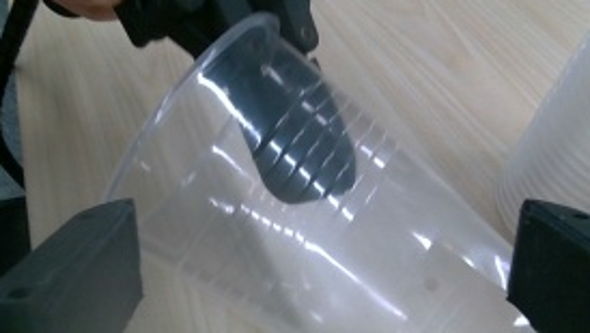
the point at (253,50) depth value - 11 centimeters
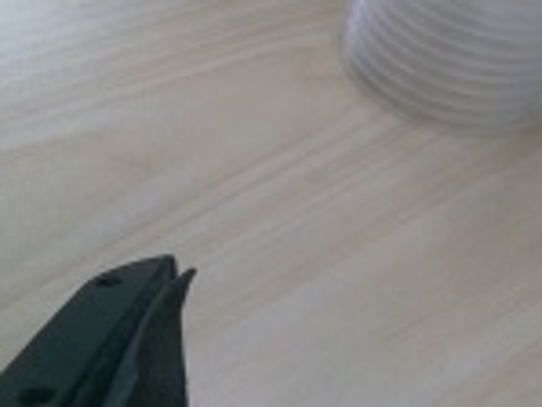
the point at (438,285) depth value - 20 centimeters
